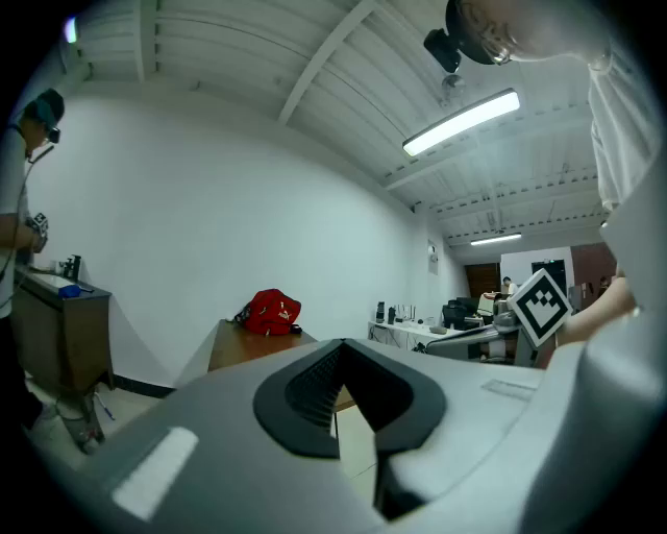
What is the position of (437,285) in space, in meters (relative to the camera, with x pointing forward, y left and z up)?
(2.774, -1.985, -0.377)

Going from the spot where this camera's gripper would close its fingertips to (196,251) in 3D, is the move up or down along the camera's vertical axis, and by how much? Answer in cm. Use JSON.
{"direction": "up", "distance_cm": 15.4}

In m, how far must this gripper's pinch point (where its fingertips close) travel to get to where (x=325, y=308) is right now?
1.437

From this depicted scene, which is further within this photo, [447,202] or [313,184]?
[447,202]

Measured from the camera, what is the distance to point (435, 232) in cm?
291.4

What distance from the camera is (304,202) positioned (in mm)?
1433

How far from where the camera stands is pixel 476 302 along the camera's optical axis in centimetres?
297.5

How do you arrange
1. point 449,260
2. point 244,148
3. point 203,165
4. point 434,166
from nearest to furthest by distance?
point 203,165 < point 244,148 < point 434,166 < point 449,260

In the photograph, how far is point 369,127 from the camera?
57.23 inches

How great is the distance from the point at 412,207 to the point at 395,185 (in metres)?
0.928

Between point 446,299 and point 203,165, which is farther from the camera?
point 446,299

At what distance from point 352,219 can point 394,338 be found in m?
1.635

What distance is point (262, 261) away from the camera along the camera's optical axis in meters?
1.175

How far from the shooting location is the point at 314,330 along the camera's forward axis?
4.599ft

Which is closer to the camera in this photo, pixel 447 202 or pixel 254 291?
pixel 254 291

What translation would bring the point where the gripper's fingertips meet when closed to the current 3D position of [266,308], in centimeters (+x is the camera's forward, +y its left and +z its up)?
(85.7, 46.7, -22.4)

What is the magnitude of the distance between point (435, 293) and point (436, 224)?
1.480 m

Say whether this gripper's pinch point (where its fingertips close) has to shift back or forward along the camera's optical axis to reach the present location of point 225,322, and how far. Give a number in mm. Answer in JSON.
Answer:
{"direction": "forward", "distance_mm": 826}

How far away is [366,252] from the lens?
6.221ft

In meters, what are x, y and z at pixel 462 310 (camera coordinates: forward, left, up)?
(2.767, -2.688, -0.944)

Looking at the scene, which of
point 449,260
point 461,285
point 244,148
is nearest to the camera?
point 244,148

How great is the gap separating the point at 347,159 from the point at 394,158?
65.9cm

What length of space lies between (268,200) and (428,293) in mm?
2718

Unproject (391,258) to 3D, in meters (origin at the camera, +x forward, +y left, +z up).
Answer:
(2.221, -0.805, 0.117)

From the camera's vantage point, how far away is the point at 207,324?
35.29 inches

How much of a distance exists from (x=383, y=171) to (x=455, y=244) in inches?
143.38

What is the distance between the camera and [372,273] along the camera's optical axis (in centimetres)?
194.1
